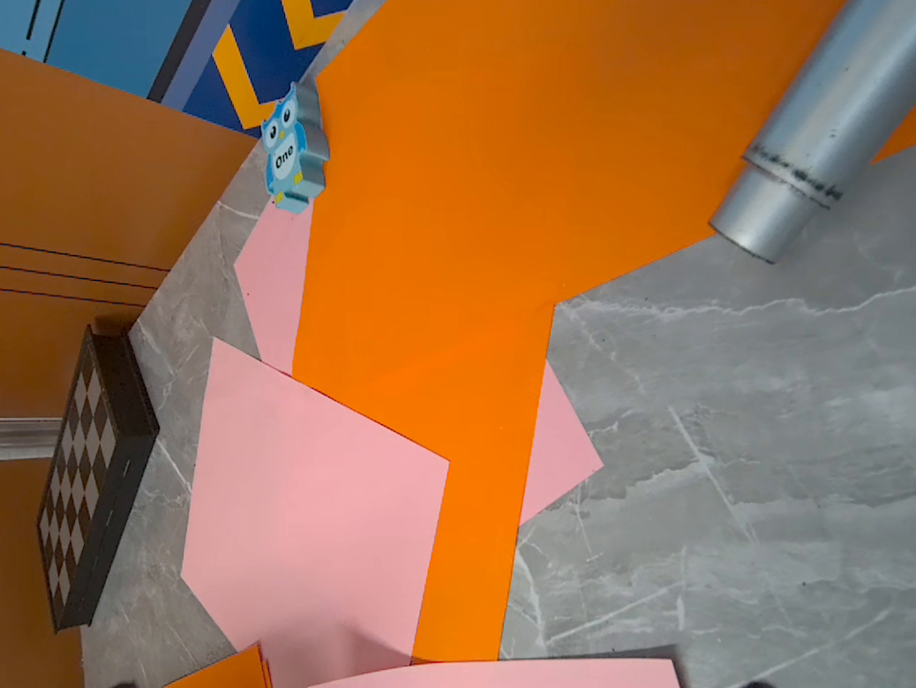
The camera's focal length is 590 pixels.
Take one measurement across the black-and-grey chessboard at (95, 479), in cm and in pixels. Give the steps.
True size ~ 33.2 cm
Opposite edges: (56, 629), (130, 349)
Size in the image = sqrt((130 - 56)**2 + (629 - 349)**2) = 290 px
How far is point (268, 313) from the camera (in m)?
0.452
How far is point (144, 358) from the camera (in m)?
0.634
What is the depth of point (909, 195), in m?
0.180
